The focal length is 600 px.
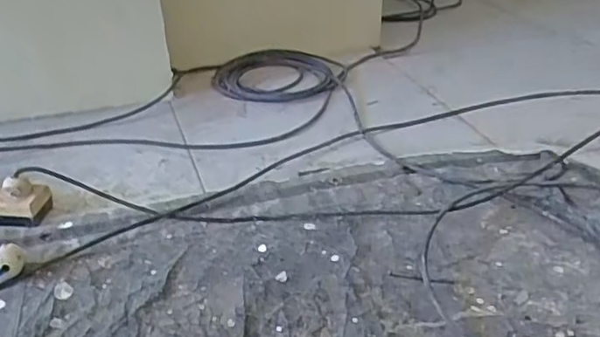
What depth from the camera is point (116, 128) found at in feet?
3.580

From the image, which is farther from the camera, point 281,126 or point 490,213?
point 281,126

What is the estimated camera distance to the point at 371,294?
28.49 inches

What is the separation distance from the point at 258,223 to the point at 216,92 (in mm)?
444

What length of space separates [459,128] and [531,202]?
26.7 cm

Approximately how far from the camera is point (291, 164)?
3.206 feet

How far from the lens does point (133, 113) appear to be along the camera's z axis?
1.152 metres

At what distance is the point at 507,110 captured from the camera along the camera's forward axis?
114.6cm

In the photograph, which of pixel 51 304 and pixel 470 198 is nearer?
pixel 51 304

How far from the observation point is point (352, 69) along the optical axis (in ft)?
4.169

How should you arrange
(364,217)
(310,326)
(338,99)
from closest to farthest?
(310,326)
(364,217)
(338,99)

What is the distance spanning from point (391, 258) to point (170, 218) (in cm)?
31.5

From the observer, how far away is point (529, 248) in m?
0.792

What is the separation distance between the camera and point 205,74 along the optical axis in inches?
50.35

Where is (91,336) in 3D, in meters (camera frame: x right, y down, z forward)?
(-0.234, 0.189, 0.674)

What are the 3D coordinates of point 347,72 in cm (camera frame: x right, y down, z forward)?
(9.8, -20.0, 124.0)

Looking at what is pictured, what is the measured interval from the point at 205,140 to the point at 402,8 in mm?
802

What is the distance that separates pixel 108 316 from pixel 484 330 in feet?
1.414

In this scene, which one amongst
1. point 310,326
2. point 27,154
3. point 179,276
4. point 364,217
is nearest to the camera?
point 310,326

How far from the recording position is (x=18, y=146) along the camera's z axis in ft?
3.394

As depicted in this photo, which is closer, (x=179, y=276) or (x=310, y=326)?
(x=310, y=326)

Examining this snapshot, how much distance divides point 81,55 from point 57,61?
0.184 ft

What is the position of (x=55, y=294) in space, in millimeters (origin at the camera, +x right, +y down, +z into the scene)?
(-296, 153, 727)
